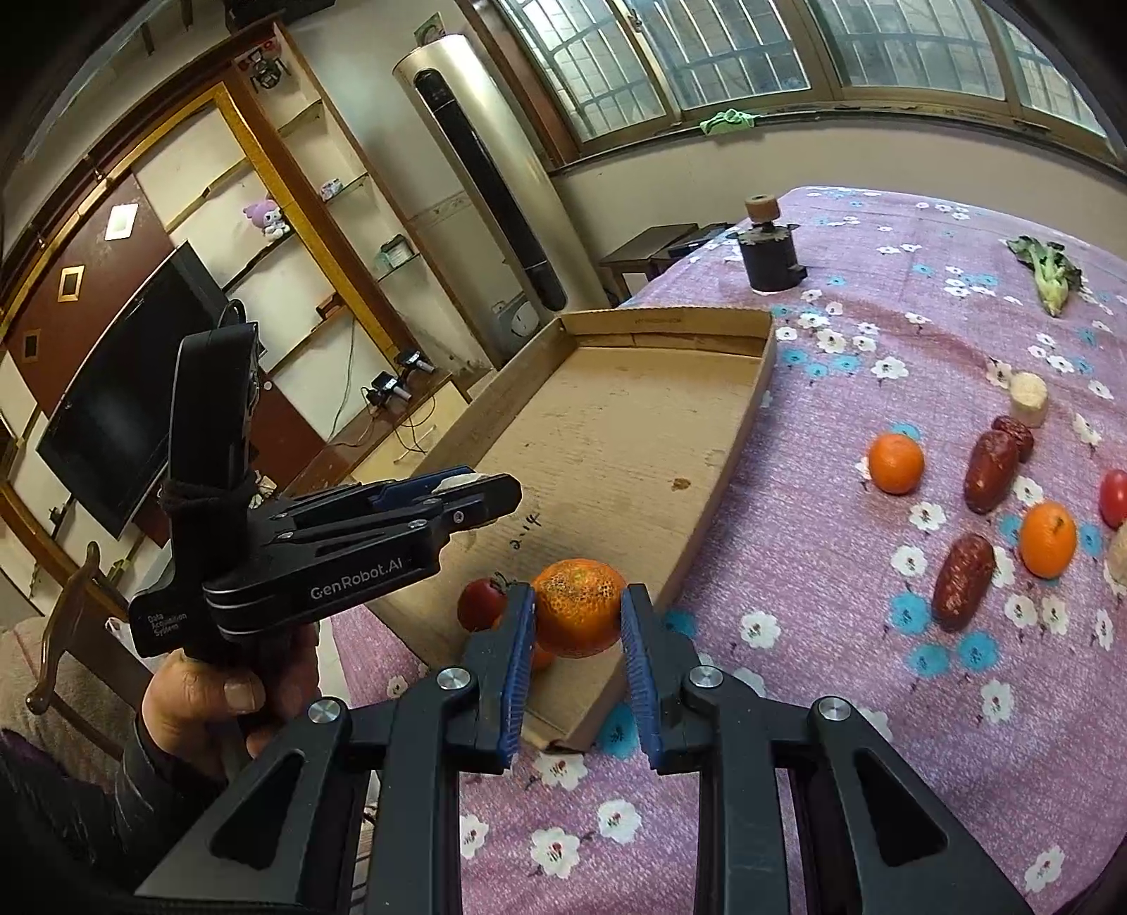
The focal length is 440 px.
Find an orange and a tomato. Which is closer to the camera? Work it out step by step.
Orange: pixel (577, 592), depth ≈ 12.3 cm
Tomato: pixel (483, 602), depth ≈ 21.7 cm
Compare the depths: 12.3 < 21.7
Closer to the camera: orange
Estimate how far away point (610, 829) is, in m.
0.137
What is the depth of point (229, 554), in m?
0.108
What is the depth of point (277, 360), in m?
1.597
